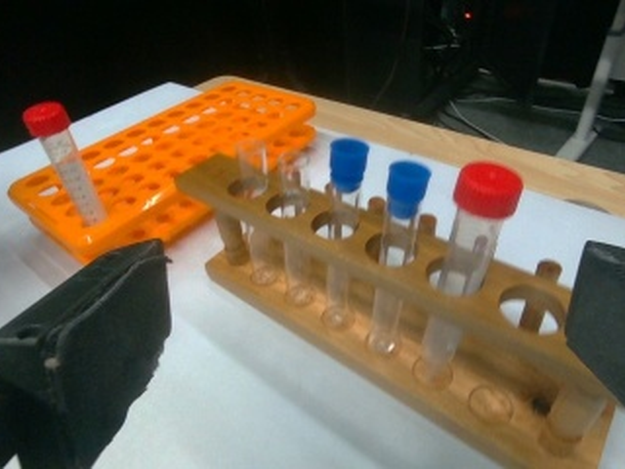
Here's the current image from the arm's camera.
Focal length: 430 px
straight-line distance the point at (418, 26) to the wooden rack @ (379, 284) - 1479 millimeters
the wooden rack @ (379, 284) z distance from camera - 176 millimeters
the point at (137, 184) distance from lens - 319 millimeters
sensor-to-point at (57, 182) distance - 334 millimeters
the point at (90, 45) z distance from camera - 1096 millimeters
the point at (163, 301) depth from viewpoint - 86 millimeters
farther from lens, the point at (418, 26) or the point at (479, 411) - The point at (418, 26)
